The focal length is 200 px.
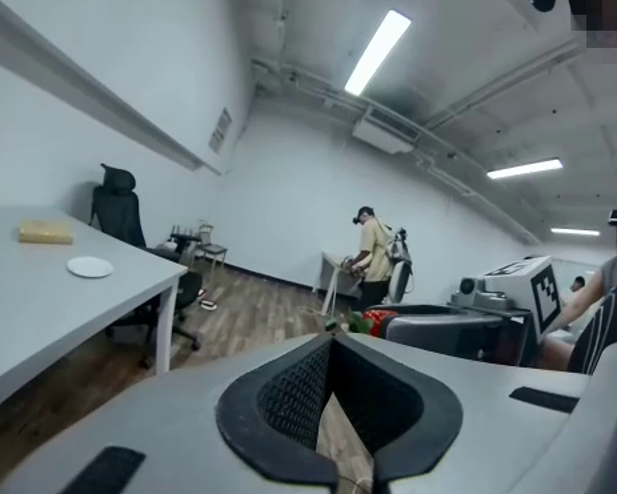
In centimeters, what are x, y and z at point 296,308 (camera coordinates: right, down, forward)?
(-16.7, 82.8, 267.5)

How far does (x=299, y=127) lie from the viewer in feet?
10.06

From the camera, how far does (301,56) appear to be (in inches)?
79.61

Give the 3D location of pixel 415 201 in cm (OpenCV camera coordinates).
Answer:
(204.1, -86.6, 349.9)

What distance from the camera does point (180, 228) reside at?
8.183ft

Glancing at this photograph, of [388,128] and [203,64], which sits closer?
[203,64]

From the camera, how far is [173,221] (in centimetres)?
229.1

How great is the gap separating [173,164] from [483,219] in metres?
5.88

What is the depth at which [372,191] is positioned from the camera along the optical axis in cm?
337.6

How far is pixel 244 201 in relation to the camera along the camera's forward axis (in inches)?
124.78

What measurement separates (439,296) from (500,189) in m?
2.89

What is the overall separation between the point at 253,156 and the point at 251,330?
2.60m

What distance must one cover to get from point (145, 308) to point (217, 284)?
1371mm

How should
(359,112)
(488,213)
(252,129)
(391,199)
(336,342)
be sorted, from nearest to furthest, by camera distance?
(336,342) → (359,112) → (252,129) → (391,199) → (488,213)

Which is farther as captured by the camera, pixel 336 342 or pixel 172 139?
pixel 172 139

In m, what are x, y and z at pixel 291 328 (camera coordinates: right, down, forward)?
(-0.194, 0.882, 2.120)

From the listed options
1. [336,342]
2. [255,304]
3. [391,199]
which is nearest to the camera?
[336,342]

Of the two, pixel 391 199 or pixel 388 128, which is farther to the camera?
pixel 391 199

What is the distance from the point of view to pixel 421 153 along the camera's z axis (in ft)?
9.35

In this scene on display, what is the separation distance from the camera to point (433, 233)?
11.958 ft

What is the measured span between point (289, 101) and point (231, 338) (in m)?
3.54

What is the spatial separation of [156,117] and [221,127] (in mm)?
1263

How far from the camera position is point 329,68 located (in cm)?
212.1
